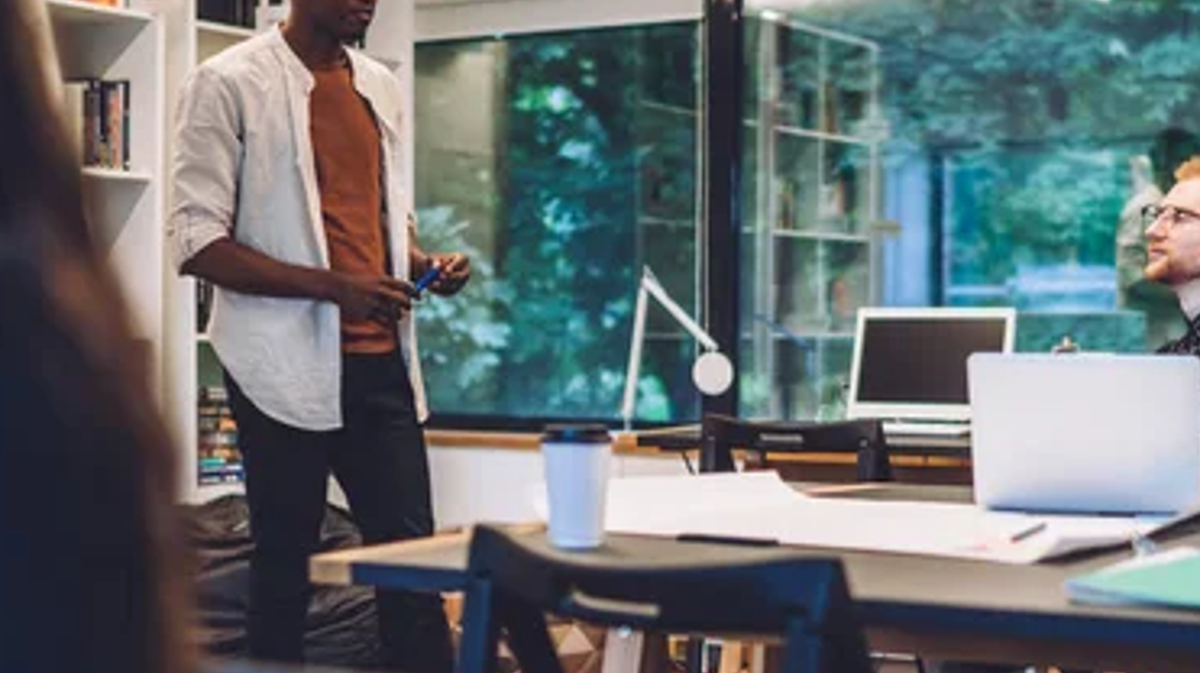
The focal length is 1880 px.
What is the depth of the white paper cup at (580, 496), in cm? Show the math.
Edges: (576, 426), (576, 550)
Physical span ≈ 11.9 cm
Span in pixels = 550 - 426 = 124 px
Distance from the camera = focal length * physical span / span in pixels = 1880 * 11.9 / 124 = 180.4 cm
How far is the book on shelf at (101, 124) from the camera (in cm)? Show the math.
Edges: (97, 77), (97, 168)
Physical span ≈ 22.0 cm
Span in pixels = 168 - 77 = 91 px
Distance from the camera = focal length * physical span / span in pixels = 1880 * 22.0 / 91 = 454.5 cm
